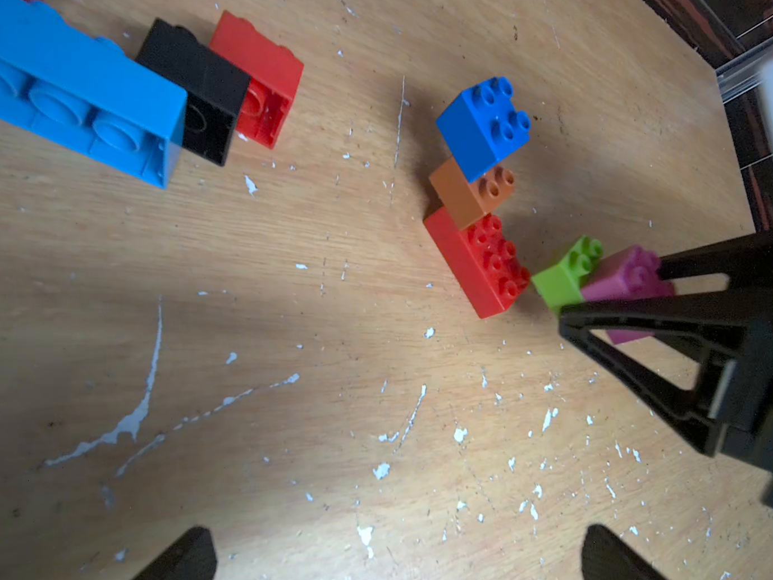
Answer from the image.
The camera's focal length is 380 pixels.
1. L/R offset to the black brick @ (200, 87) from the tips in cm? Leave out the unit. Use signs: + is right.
-6.5
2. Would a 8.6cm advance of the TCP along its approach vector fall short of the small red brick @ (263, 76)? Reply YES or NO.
YES
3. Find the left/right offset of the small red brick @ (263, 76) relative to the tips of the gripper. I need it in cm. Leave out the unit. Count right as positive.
-4.8
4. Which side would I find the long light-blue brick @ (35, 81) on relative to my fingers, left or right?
left
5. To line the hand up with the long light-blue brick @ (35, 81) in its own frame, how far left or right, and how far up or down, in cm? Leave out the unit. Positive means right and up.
[-10.5, 9.9]
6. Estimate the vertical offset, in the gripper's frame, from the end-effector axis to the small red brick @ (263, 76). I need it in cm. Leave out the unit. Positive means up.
10.4
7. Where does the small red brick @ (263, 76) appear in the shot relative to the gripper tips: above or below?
above
